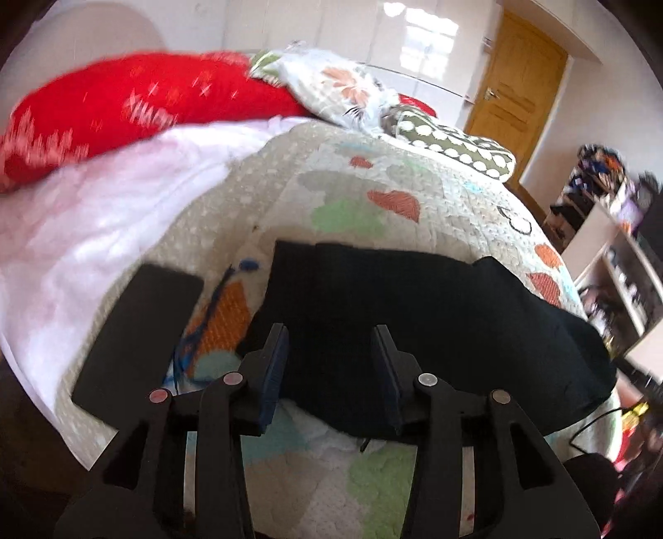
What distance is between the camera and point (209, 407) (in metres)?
0.062

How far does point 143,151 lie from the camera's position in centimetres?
41.5

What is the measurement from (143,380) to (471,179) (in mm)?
741

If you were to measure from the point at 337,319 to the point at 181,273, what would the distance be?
155 mm

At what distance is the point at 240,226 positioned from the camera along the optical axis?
0.284 metres

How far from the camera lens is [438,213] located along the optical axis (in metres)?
0.400

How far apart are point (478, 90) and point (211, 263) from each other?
9.832ft

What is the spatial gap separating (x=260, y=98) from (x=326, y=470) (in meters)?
0.720

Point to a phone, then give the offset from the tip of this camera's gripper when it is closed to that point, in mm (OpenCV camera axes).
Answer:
(137,332), offset (-156, 15, 32)

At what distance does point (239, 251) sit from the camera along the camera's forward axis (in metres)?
0.257

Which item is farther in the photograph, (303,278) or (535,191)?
(535,191)

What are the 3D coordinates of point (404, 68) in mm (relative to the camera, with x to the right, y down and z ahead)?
(595, -1589, 1468)

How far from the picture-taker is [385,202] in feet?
1.255

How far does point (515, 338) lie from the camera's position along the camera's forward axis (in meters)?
0.208

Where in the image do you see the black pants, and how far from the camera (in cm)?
(435, 328), 20.0 cm

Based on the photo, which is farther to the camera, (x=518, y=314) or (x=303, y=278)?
(x=518, y=314)

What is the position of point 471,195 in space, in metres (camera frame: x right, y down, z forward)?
(0.306, -0.162, 0.467)

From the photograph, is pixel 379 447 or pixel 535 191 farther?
pixel 535 191

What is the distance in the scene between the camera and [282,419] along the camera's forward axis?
6.06 inches

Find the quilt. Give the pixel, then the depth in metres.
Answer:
[373,195], 0.389 metres
